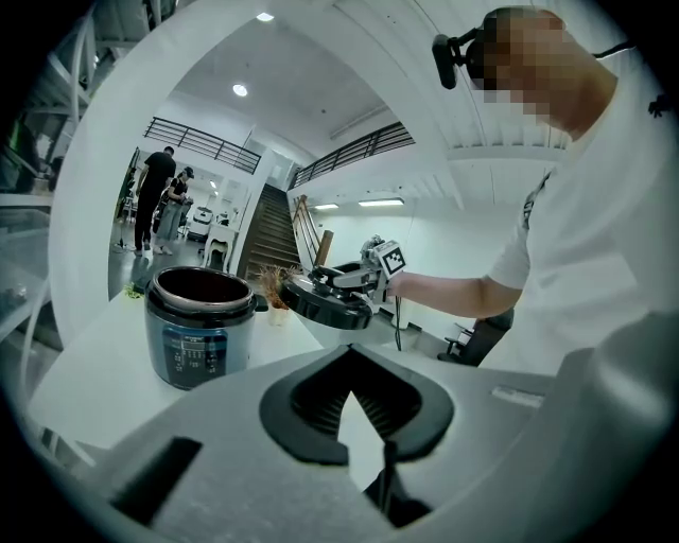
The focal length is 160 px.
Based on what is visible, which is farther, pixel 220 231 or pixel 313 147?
pixel 313 147

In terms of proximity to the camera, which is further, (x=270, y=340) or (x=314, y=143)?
(x=314, y=143)

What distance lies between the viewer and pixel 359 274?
1.223ft

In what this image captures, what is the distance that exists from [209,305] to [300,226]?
4376mm

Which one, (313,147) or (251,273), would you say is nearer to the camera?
(251,273)

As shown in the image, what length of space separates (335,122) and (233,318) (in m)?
7.262

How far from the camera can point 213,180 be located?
4288 mm

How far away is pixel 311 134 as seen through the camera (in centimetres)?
476.4

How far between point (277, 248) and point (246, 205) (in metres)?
1.461

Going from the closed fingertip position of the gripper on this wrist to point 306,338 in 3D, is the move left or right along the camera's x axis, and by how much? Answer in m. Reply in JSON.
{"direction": "left", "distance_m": 0.165}

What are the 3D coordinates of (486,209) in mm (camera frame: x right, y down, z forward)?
(2573, -1071, 2212)

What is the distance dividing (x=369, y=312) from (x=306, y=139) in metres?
6.685

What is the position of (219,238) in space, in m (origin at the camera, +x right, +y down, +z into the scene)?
(-1.965, -0.486, 2.135)

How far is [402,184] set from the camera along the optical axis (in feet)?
9.566

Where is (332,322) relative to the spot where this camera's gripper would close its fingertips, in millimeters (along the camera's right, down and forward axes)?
(-29, 52, 191)

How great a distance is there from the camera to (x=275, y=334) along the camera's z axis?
1.876 feet

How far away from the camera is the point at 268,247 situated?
3.412 meters

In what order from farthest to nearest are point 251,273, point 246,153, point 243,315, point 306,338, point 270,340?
1. point 246,153
2. point 251,273
3. point 306,338
4. point 270,340
5. point 243,315

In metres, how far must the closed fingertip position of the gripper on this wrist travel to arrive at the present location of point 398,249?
0.300

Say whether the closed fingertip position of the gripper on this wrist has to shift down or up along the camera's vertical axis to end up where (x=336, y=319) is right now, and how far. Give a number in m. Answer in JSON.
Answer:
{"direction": "down", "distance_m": 0.046}

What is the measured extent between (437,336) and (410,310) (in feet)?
2.319

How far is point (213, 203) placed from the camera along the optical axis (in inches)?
175.73

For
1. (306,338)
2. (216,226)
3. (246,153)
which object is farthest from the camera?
(246,153)

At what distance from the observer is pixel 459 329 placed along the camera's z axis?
224.2 centimetres

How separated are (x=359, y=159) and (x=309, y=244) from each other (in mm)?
2189

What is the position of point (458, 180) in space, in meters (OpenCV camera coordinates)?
(1.862, -1.425, 2.061)

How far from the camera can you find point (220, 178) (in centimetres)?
432.7
